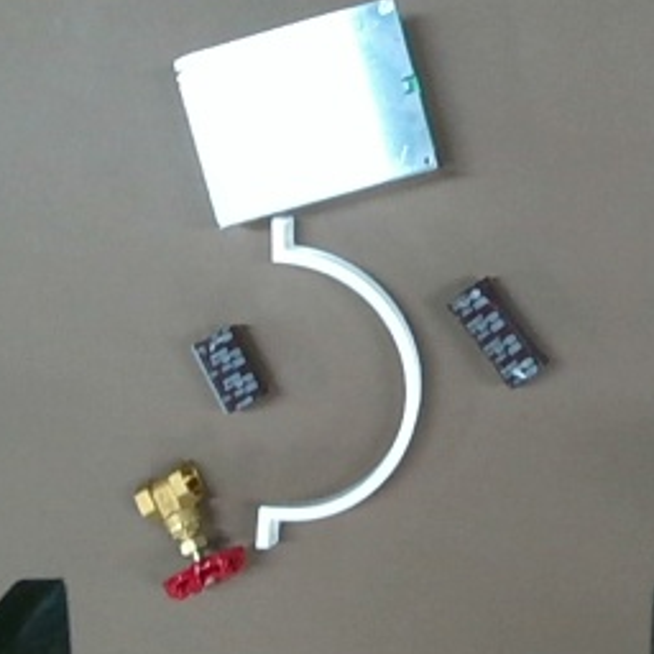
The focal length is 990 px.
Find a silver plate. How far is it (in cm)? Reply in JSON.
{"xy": [302, 111], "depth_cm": 55.6}
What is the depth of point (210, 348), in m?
0.591
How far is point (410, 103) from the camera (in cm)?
55.0
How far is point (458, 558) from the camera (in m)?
0.602
